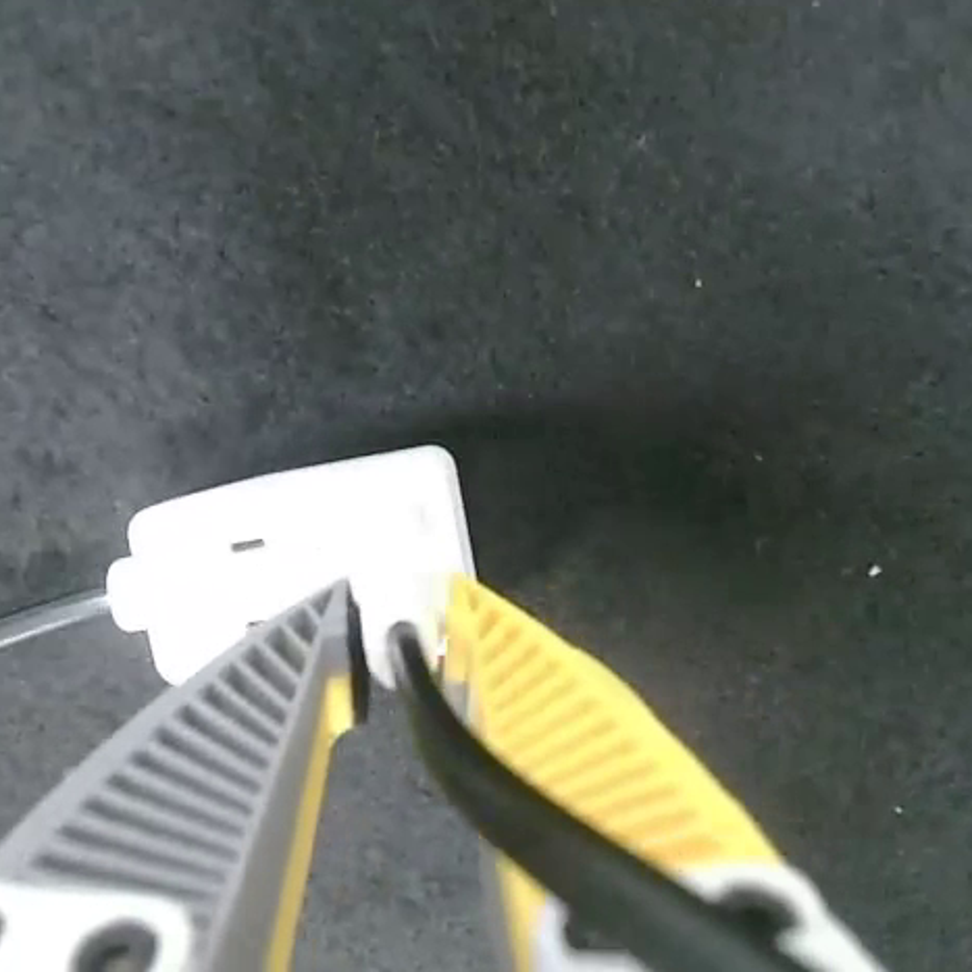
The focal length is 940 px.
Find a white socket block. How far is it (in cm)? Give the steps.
Location: (302, 546)
Endpoints: (116, 621), (472, 554)
Size in the image = √((472 - 116)² + (621 - 554)²) = 362 px
Physical size ≈ 5.4 cm
Depth = focal length × physical size / size in the image = 940 × 5.4 / 362 = 14.0 cm
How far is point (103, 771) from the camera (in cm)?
9.1
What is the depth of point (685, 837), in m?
0.084
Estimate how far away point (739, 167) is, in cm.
14.1
